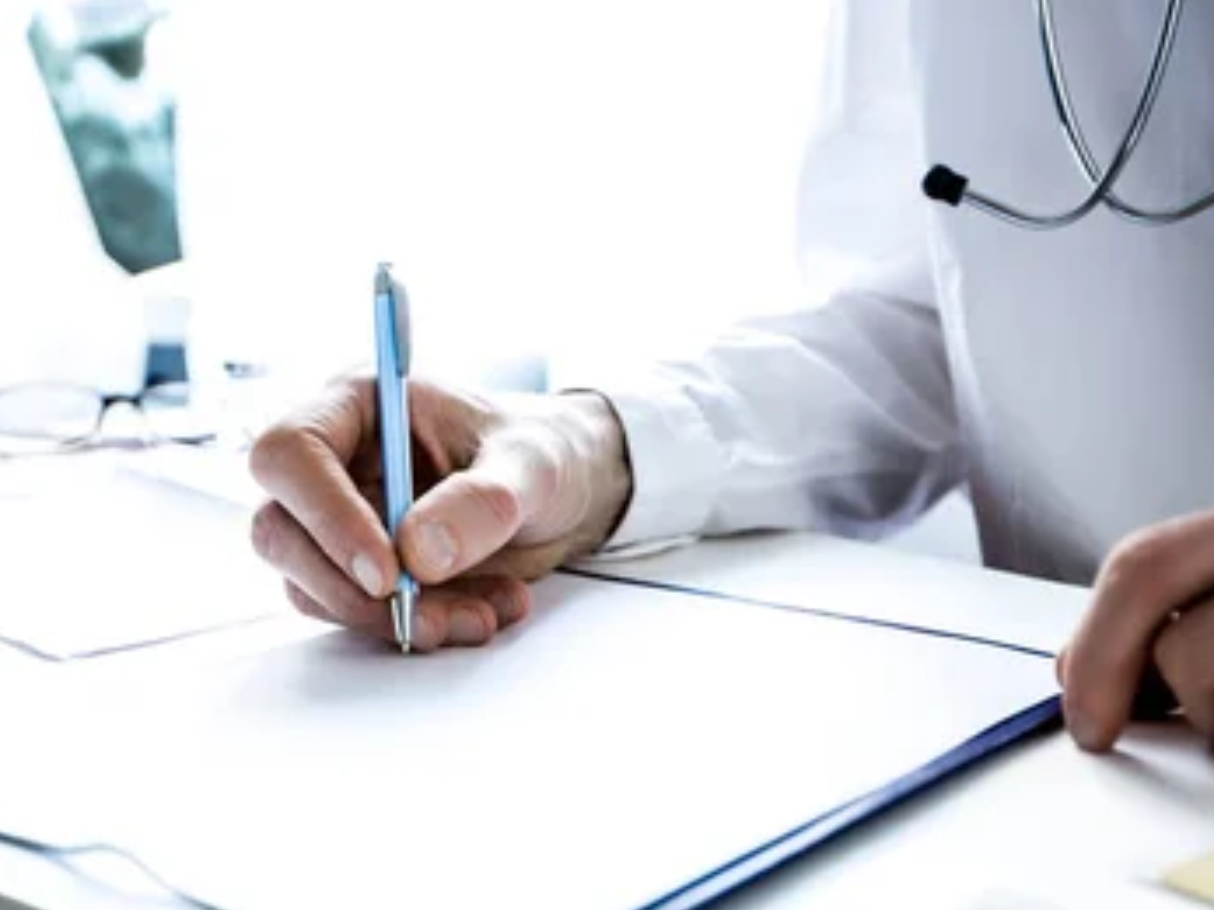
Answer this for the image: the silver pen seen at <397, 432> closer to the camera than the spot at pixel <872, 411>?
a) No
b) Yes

b) Yes

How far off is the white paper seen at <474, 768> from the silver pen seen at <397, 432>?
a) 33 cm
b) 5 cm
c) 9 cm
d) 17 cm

d) 17 cm

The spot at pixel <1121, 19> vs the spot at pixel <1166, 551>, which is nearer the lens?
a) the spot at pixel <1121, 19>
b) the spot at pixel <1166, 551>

b) the spot at pixel <1166, 551>

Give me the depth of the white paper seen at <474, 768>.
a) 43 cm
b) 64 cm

b) 64 cm

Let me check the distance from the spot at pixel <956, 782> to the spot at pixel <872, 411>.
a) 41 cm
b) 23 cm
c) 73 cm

a) 41 cm

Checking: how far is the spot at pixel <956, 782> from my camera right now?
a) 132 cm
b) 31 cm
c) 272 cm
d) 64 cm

d) 64 cm

